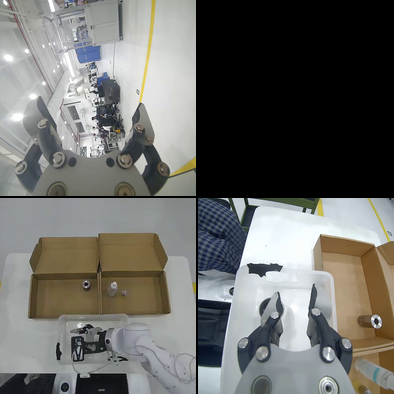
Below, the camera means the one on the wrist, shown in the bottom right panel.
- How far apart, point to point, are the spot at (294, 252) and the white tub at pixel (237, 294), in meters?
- 0.230 meters.
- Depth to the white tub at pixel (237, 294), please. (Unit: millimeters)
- 162 millimeters.
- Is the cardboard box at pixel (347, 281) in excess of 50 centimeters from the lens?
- No.
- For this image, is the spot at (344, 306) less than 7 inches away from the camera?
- No.
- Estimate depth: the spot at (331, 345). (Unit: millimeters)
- 63 millimeters.
